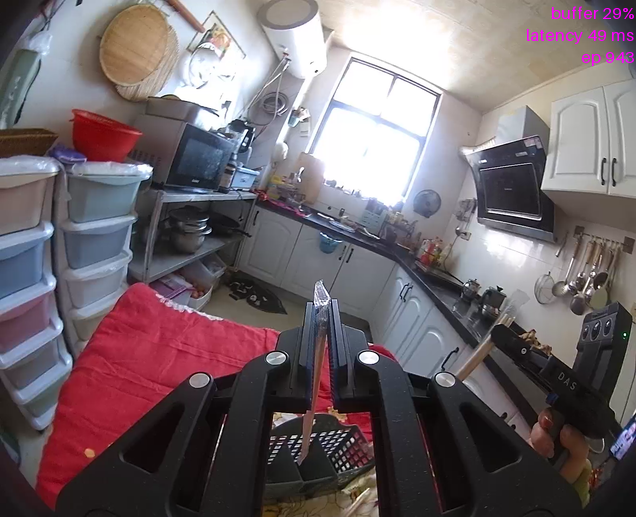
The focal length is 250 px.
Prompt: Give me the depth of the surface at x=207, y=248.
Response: 4.7ft.

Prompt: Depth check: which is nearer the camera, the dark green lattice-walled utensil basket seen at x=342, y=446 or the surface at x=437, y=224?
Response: The dark green lattice-walled utensil basket seen at x=342, y=446.

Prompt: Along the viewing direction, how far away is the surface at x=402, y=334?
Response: 4.5ft.

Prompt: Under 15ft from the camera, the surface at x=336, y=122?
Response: Yes.

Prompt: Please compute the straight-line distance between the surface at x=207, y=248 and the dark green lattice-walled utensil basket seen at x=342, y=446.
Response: 4.5ft.

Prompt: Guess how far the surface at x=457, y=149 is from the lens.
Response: 7.3ft.

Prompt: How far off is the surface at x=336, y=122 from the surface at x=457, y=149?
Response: 4.6ft.

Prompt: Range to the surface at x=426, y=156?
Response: 7.6ft.

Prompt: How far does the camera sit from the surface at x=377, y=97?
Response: 7.6ft.

